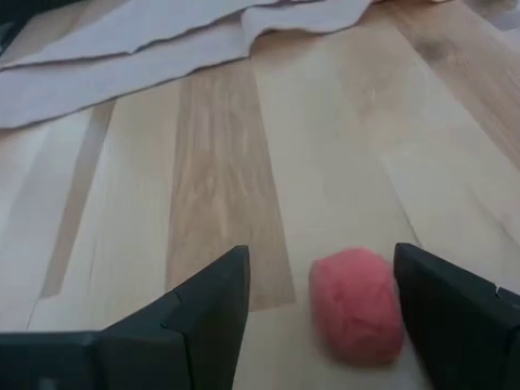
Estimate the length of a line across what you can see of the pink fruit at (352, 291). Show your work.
True span ≈ 3.3 cm
Edge pixels: (346, 249), (365, 366)
Apparent span = sqrt((365 - 346)^2 + (366 - 249)^2) = 119 px
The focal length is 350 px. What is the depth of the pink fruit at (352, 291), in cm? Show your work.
Depth = focal length * true span / apparent span = 350 * 3.3 / 119 = 9.7 cm
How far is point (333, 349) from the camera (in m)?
0.10
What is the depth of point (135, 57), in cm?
24.7
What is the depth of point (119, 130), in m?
0.20
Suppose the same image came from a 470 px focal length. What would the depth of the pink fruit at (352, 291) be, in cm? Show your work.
Depth = focal length * true span / apparent span = 470 * 3.3 / 119 = 13.0 cm
